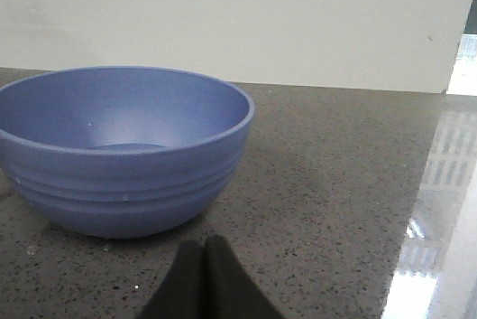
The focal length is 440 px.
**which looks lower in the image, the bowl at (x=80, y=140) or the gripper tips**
The gripper tips

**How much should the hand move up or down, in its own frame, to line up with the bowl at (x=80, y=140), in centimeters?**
Down: 3.3 cm

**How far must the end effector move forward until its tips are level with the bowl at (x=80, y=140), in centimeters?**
20.3 cm

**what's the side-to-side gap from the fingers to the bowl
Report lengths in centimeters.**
Left: 8.7 cm

